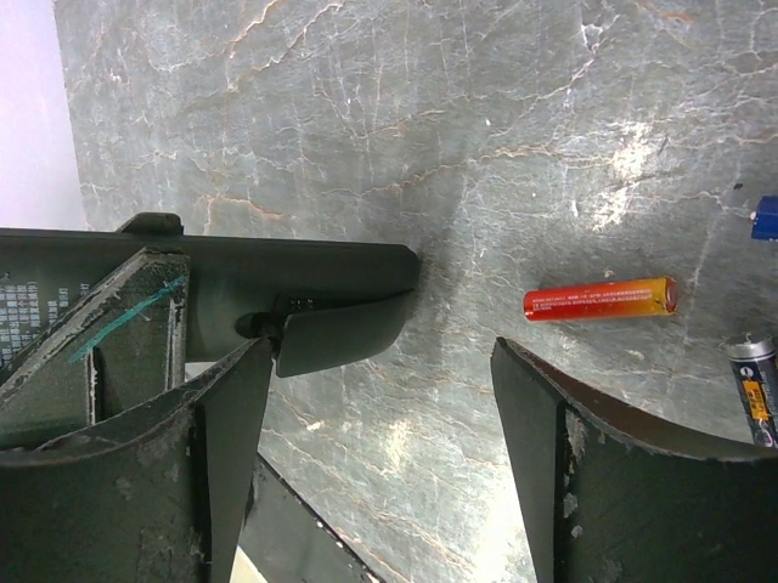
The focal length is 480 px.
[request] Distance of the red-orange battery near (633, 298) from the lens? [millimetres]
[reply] 131 millimetres
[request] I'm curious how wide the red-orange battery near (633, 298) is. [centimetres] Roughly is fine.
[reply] 1 centimetre
